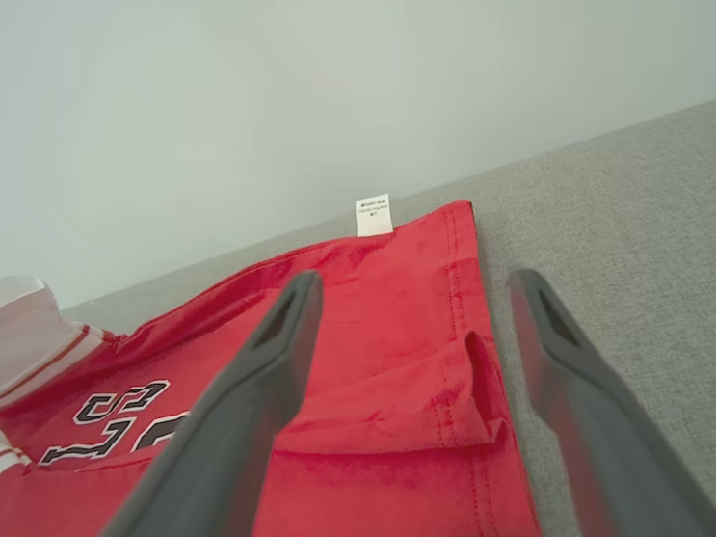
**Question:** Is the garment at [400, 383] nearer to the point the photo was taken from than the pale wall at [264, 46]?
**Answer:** yes

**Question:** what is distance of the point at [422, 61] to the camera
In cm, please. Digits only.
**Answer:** 47.8

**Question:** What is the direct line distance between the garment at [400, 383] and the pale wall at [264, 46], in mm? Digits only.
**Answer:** 426

